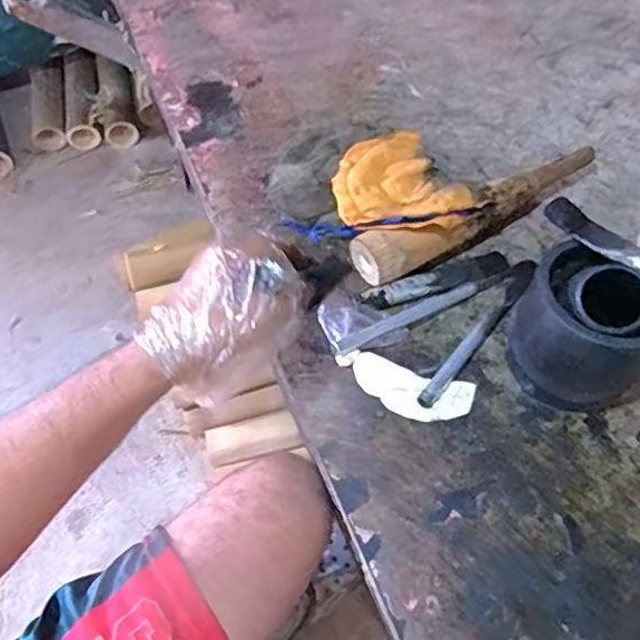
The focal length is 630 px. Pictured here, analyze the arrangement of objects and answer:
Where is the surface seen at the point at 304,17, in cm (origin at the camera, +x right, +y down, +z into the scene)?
(-2.0, -39.5, 82.9)

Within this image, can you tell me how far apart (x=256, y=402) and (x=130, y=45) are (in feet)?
1.975

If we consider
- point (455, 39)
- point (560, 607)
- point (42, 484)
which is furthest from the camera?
point (455, 39)

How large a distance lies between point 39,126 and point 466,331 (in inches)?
50.07

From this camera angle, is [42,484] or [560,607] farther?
[560,607]

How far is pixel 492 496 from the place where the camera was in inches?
19.28

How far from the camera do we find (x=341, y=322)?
0.560 meters

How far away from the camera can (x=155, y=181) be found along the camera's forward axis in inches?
53.90

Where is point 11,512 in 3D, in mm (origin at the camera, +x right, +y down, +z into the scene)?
(-188, 117, 381)

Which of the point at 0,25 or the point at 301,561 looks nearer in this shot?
the point at 301,561

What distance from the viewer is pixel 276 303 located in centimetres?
43.0

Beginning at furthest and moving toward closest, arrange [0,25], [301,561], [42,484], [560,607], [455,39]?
1. [0,25]
2. [455,39]
3. [301,561]
4. [560,607]
5. [42,484]

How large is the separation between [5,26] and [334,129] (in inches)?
39.28

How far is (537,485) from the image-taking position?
0.494m

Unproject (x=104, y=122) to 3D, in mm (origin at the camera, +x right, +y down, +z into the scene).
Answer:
(-485, -442, 1414)

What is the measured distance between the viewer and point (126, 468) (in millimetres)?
1064

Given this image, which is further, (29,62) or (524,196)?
(29,62)

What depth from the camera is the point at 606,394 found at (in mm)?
510

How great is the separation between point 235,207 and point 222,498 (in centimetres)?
29.8

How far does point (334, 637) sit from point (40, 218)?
40.05 inches

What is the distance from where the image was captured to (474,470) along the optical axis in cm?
50.0

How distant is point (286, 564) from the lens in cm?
50.4

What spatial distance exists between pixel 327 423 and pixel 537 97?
1.591 ft
